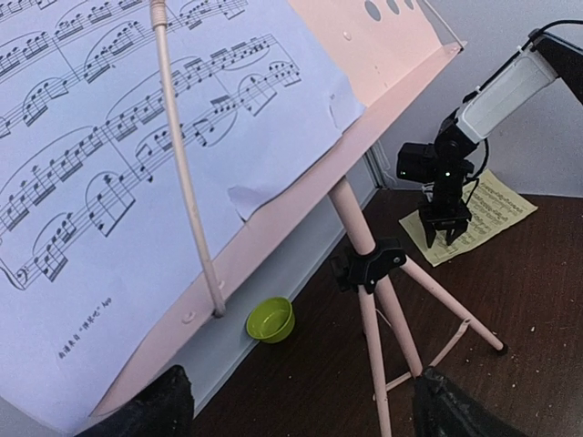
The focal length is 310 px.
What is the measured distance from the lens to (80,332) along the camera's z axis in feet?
0.24

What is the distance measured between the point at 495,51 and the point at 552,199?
0.36 m

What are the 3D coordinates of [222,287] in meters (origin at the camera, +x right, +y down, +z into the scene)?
(-0.024, 0.019, 0.093)

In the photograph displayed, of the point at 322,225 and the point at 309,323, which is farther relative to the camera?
the point at 322,225

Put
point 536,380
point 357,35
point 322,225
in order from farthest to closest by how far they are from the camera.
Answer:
point 322,225 > point 536,380 > point 357,35

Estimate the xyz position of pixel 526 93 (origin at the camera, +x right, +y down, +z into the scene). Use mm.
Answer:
(319, -189, 321)

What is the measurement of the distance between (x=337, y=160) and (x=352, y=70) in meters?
0.08

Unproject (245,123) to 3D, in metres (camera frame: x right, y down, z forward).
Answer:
(-0.022, -0.043, 0.121)

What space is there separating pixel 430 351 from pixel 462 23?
67.2cm

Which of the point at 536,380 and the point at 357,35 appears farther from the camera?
the point at 536,380

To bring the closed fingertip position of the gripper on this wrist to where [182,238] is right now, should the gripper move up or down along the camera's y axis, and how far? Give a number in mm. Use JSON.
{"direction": "up", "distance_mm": 49}

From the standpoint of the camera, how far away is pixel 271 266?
716 mm

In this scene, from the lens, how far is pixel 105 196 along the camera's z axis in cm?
8.5

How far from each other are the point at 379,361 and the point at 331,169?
0.759ft

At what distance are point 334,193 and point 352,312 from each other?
17.14 inches

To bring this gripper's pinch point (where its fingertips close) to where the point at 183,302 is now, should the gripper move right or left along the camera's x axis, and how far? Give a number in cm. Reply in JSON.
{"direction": "left", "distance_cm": 4.0}

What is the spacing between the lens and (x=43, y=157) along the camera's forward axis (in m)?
0.07

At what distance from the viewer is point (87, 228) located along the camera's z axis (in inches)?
3.16

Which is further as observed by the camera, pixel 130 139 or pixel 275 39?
pixel 275 39

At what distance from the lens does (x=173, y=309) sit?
9.4cm

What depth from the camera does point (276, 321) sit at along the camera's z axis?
2.189 feet

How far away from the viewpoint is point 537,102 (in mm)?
506

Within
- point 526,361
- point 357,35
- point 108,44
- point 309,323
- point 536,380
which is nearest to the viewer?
point 108,44

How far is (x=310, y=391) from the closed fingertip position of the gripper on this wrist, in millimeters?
482

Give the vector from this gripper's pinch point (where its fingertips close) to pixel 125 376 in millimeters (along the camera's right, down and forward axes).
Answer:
(-56, -6, -14)

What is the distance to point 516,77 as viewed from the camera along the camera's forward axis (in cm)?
31.7

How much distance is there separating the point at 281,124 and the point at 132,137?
0.212ft
